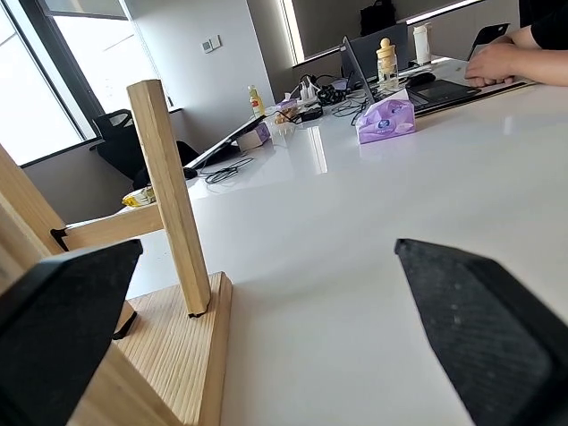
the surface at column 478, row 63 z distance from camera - 0.766 meters
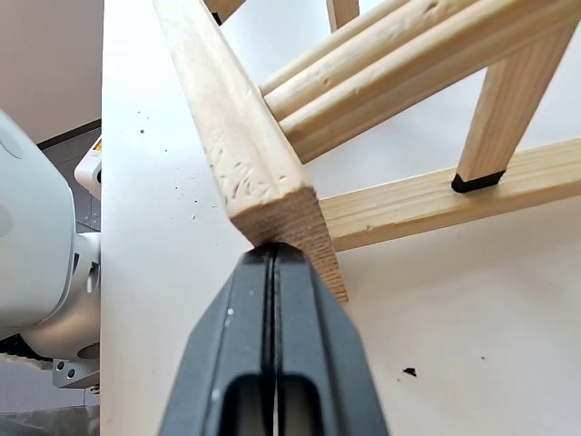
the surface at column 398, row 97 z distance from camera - 0.095 meters
